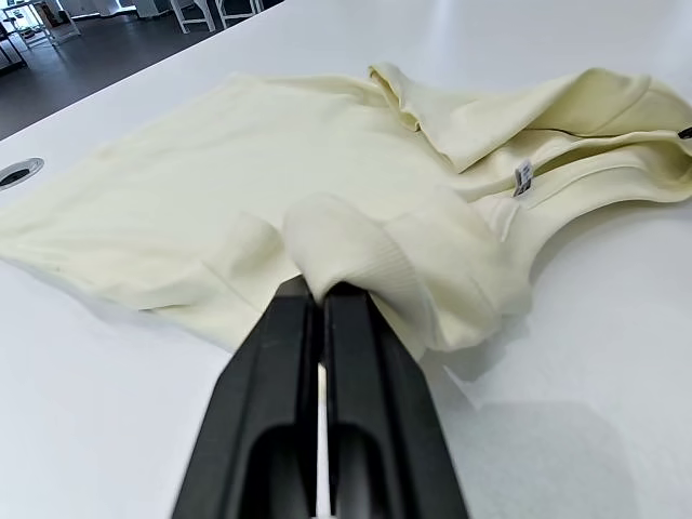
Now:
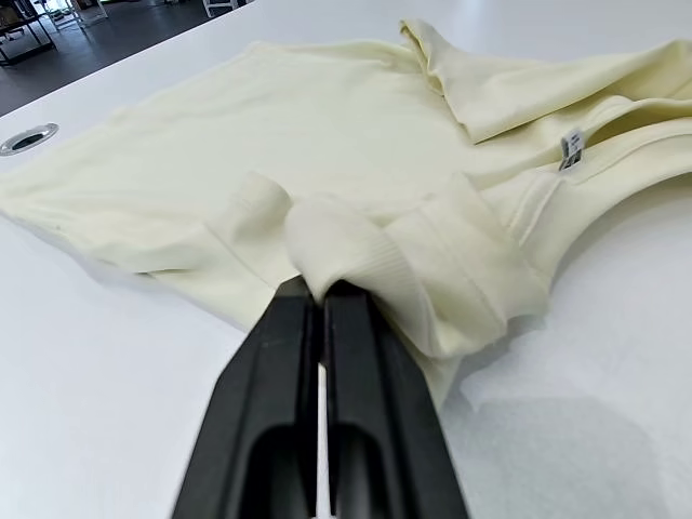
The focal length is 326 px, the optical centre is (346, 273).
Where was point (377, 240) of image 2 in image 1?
moved
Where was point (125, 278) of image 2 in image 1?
[132, 313]
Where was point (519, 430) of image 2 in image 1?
[506, 436]
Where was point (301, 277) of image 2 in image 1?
on the gripper
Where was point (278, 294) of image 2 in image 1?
on the gripper
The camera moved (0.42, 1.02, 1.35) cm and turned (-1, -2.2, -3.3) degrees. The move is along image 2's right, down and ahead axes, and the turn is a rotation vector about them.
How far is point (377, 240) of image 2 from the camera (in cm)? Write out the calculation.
Same point in image 1: it moved, so can't triangulate
Depth ≈ 7.6 cm
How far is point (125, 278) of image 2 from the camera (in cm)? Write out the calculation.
Same point in image 1: (132, 313)
Lens distortion: small
With the camera's turn undone = (132, 313) rotated by (1, 2.2, 3.3) degrees = (148, 295)
Disparity in x = 148 − 125 = 23 px
Pixels from centre = 148 − 346 = -198 px
Depth = (focal length × move right − pixels from centre × move ahead) ÷ disparity = (326 × 0.42 − (-198) × 1.35) ÷ 23 = (136.92 − (-267.3)) ÷ 23 = 404.22 ÷ 23 = 17.6 cm
